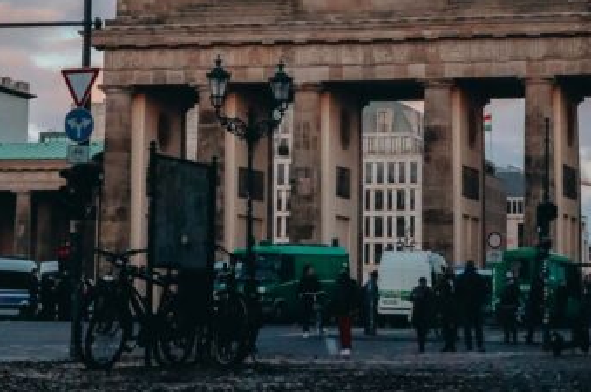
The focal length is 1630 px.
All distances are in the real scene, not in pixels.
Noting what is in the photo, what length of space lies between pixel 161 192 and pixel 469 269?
1414 cm

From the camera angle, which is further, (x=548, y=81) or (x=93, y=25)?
(x=548, y=81)

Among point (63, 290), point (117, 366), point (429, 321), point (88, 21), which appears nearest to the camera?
point (117, 366)

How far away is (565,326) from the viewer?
180 feet

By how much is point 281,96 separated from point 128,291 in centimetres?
1600

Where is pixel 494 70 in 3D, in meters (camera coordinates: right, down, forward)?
(9.35, -5.91, 76.50)

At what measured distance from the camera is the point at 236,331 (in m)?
20.9

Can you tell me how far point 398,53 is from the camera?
78.0 m

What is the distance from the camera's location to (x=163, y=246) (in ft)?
64.4

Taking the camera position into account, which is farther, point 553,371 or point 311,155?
point 311,155

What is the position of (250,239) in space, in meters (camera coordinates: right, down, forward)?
(-0.82, 0.79, 29.49)

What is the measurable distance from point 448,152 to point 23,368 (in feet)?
190

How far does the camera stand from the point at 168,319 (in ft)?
64.7

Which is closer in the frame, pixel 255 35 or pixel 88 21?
pixel 88 21

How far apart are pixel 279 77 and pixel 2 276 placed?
2782cm

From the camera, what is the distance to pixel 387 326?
190 ft

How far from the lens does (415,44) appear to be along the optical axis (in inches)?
3048

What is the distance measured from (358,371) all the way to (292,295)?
3771cm

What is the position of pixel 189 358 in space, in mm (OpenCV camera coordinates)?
(-1359, 2072, 20789)

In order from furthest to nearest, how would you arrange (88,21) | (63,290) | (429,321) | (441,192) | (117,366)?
(441,192)
(63,290)
(429,321)
(88,21)
(117,366)

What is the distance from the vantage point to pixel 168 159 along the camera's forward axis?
19695 mm

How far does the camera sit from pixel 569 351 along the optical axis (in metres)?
33.8

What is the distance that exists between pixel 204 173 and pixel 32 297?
1509 inches
